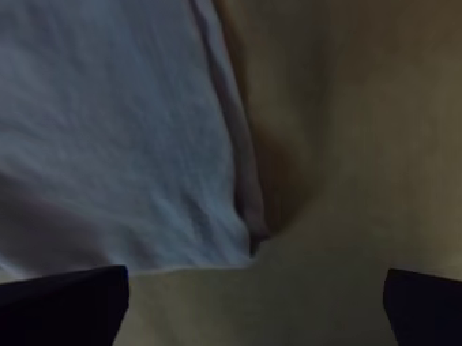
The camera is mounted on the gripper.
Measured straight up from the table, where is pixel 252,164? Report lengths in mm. Around 0 mm
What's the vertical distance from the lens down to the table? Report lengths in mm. Around 132 mm
